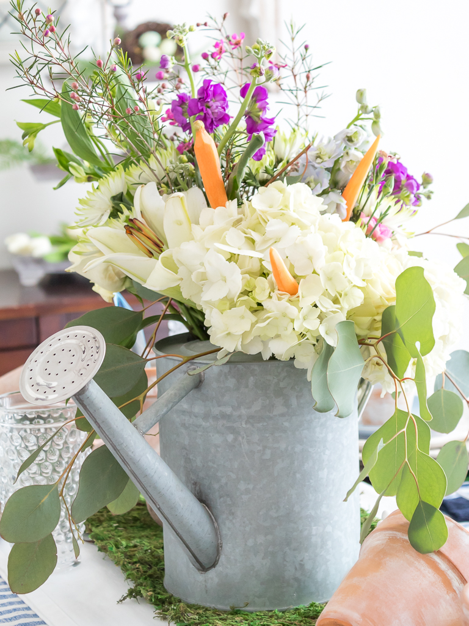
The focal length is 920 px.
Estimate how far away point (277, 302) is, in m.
0.755
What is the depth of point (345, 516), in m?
0.882
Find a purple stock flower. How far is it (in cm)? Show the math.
Position in the image: (258, 117)
Edge pixels: (250, 83), (260, 159)
Apparent size = sqrt((260 - 250)**2 + (159 - 83)**2) = 77 px
True size ~ 7.0 cm
Depth = focal length * true size / apparent size = 920 * 7.0 / 77 = 83.6 cm
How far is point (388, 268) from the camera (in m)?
0.820
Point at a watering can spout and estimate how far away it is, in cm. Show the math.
Position in the image: (125, 437)
Edge pixels: (48, 339), (218, 555)
Apparent size = sqrt((218 - 48)**2 + (555 - 339)**2) = 275 px
True size ~ 22.9 cm
Depth = focal length * true size / apparent size = 920 * 22.9 / 275 = 76.6 cm
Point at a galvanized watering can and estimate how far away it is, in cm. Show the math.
Position in the image: (228, 471)
Edge pixels: (62, 331), (345, 571)
Apparent size = sqrt((345 - 62)**2 + (571 - 331)**2) = 371 px
True size ~ 34.1 cm
Depth = focal length * true size / apparent size = 920 * 34.1 / 371 = 84.6 cm
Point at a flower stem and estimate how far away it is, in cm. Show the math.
Position in the image: (237, 116)
Edge pixels: (218, 153), (255, 79)
Apparent size = sqrt((255 - 218)**2 + (153 - 79)**2) = 83 px
True size ~ 7.5 cm
Depth = focal length * true size / apparent size = 920 * 7.5 / 83 = 83.1 cm
